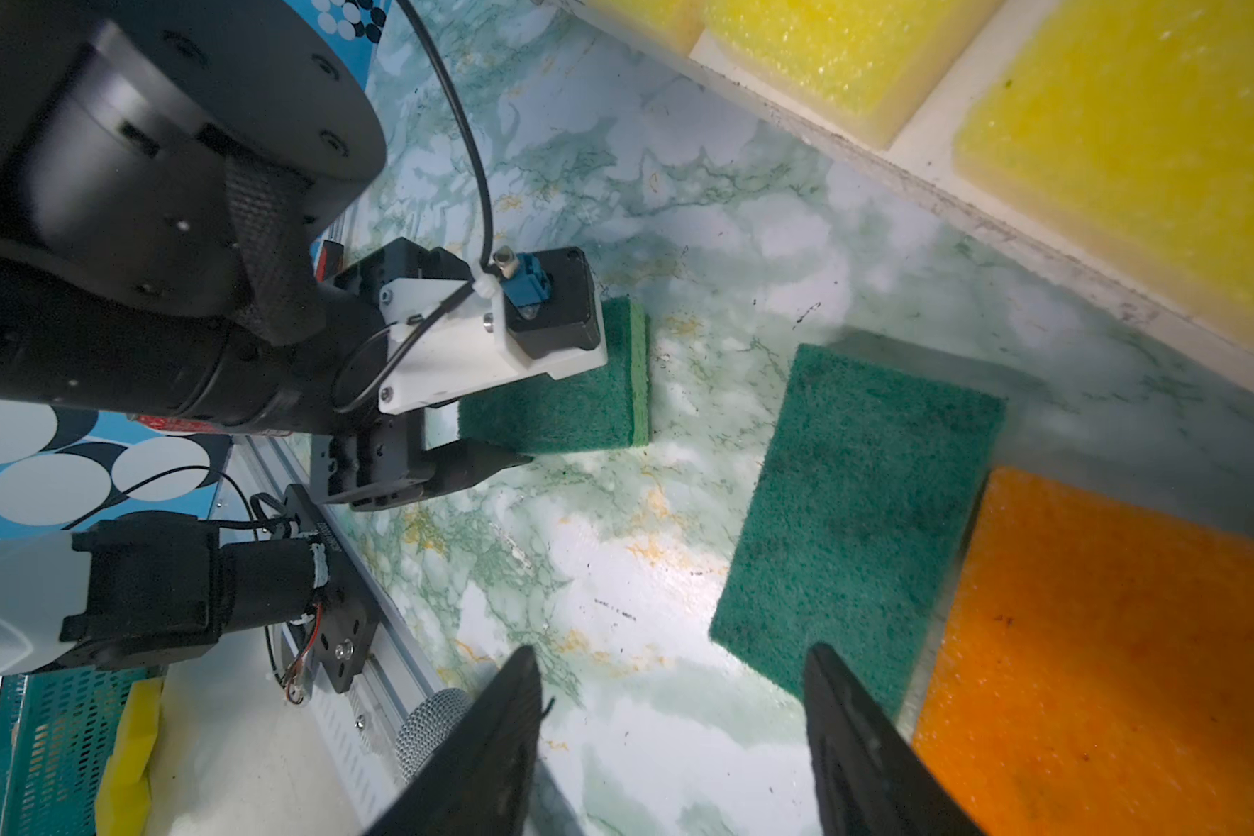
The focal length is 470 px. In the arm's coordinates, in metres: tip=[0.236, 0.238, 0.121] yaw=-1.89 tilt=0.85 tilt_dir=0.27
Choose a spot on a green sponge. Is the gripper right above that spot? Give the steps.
Green sponge: pixel (880, 447)
Where the gripper would land: (804, 594)
Gap right in the picture ≈ 0.030 m
Gap up in the picture ≈ 0.048 m
Picture right, in the arm's axes = (cos(yaw), sin(yaw)) = (cos(-1.89), sin(-1.89)) = (-0.314, -0.949)
Picture up, in the arm's axes = (-sin(yaw), cos(yaw)) = (0.949, -0.314)
Move = gap right · picture right + gap up · picture up = 0.030 · (-0.314, -0.949) + 0.048 · (0.949, -0.314) = (0.036, -0.044) m
Goal = tip + move = (0.236, 0.238) + (0.036, -0.044) = (0.272, 0.194) m
Distance to move = √(0.036² + (-0.044)²) = 0.057 m
Lined up (within 0.02 m)? 0.057 ≥ 0.02, so no
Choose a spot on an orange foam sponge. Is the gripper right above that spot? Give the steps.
Orange foam sponge: pixel (1125, 654)
Where the gripper would land: (804, 594)
Gap right in the picture ≈ 0.084 m
Gap up in the picture ≈ -0.007 m
Picture right, in the arm's axes = (cos(yaw), sin(yaw)) = (cos(-1.89), sin(-1.89)) = (-0.314, -0.949)
Picture up, in the arm's axes = (-sin(yaw), cos(yaw)) = (0.949, -0.314)
Move = gap right · picture right + gap up · picture up = 0.084 · (-0.314, -0.949) + (-0.007) · (0.949, -0.314) = (-0.033, -0.078) m
Goal = tip + move = (0.236, 0.238) + (-0.033, -0.078) = (0.203, 0.160) m
Distance to move = √((-0.033)² + (-0.078)²) = 0.085 m
Lined up (within 0.02 m)? 0.085 ≥ 0.02, so no
